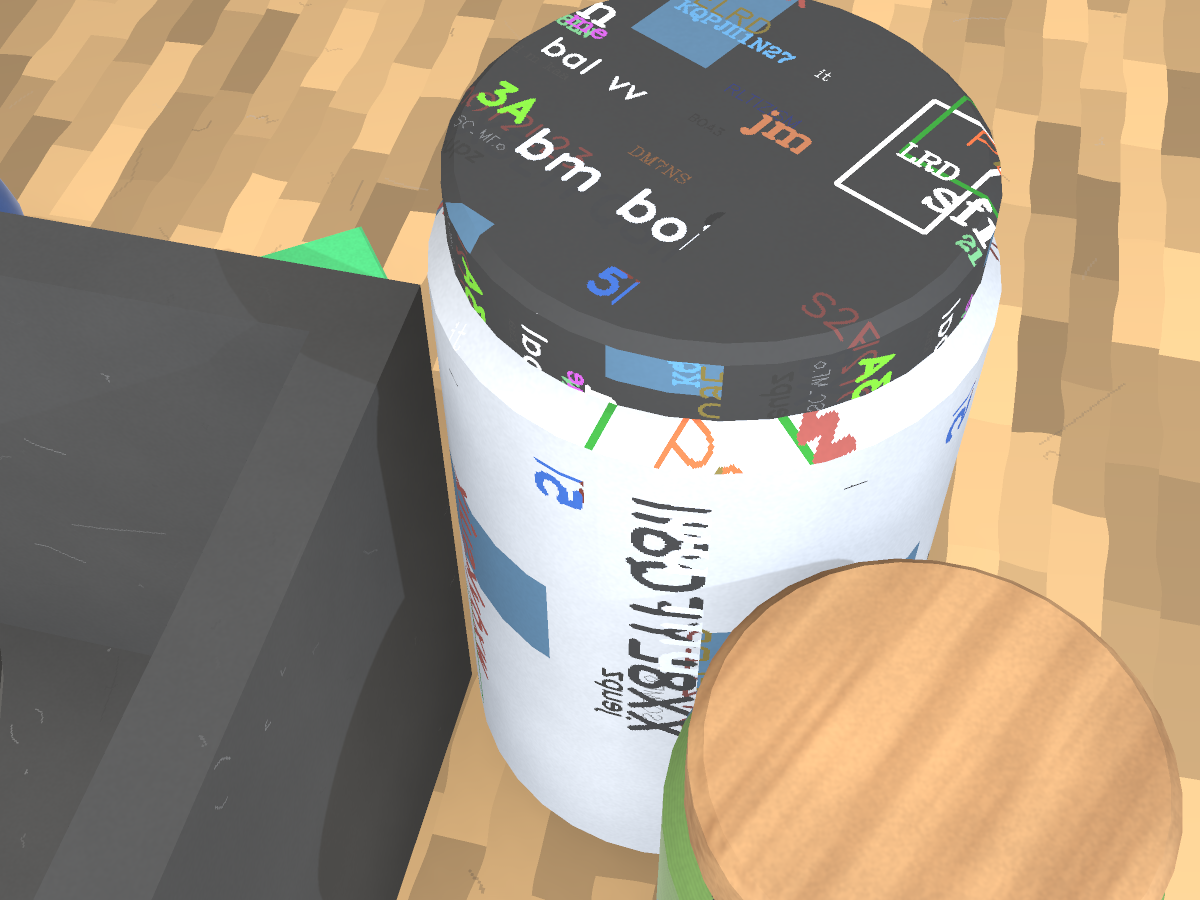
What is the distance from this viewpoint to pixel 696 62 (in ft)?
0.76

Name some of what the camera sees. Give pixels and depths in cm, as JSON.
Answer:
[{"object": "jar", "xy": [693, 353], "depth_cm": 19.5}]

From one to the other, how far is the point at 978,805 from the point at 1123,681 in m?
0.03

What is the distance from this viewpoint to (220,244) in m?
0.42

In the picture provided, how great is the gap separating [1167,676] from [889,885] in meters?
0.17

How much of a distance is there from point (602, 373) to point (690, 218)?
25 mm

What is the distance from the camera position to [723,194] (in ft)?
0.70

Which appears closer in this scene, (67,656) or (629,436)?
(629,436)

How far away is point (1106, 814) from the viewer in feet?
0.65

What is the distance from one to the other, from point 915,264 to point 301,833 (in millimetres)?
123

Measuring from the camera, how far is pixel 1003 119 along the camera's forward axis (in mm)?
451

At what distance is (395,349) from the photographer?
23.5cm

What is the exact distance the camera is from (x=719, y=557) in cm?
22.3

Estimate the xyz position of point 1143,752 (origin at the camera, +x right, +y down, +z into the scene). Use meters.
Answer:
(0.071, 0.040, 0.202)

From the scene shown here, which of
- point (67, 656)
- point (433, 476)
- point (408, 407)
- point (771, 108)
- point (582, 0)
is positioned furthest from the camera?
point (582, 0)

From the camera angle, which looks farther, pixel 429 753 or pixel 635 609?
pixel 429 753

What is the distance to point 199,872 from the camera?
0.636ft

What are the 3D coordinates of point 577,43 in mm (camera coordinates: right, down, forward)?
(-3, -61, 233)
